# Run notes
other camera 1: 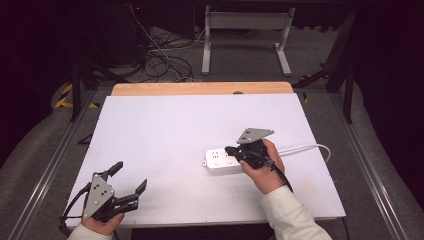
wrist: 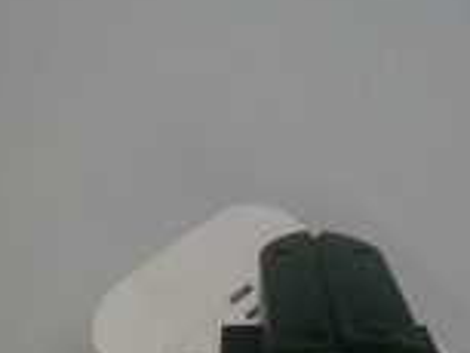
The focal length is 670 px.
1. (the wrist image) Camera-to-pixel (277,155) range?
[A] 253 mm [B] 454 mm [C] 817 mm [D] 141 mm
A
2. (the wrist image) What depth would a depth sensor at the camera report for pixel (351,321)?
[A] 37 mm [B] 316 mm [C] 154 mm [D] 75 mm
D
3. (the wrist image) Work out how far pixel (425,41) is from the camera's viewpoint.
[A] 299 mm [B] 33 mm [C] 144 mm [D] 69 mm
A
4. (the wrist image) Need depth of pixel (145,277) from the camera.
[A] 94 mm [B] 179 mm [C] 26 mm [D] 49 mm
B
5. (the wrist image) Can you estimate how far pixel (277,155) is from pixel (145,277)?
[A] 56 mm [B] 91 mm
B
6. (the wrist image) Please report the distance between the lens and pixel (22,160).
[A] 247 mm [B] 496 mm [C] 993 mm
A
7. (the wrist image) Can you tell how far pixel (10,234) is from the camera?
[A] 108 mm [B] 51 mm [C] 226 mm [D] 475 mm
C
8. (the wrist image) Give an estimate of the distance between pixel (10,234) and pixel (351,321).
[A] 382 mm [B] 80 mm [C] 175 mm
C
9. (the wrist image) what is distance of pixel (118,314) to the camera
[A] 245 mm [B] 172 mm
B
